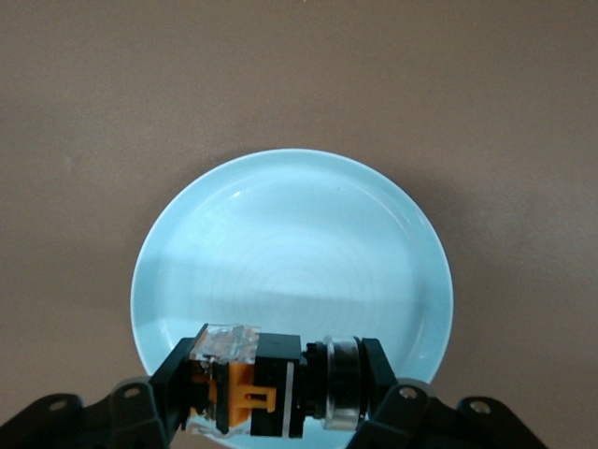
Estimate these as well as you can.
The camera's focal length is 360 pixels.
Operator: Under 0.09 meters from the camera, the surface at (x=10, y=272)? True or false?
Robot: false
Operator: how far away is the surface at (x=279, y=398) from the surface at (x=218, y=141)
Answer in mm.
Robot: approx. 145 millimeters
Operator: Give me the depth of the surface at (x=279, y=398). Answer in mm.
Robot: approx. 125 millimeters
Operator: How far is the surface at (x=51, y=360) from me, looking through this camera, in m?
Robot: approx. 0.226 meters
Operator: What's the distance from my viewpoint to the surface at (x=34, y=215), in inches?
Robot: approx. 8.4 inches
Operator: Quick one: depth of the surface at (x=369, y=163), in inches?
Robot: approx. 8.5 inches
